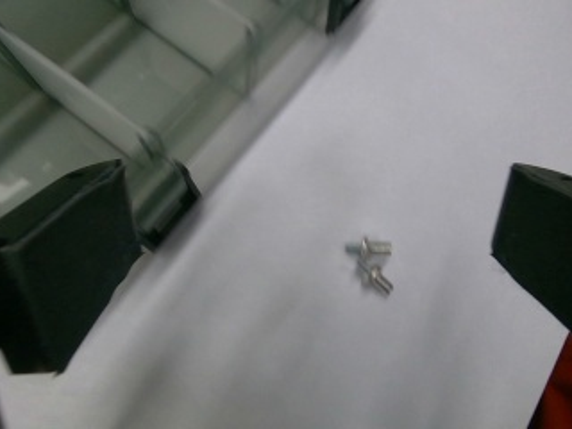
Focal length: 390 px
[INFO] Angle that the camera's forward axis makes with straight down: 16°
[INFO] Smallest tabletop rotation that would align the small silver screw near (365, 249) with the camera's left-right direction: 0°
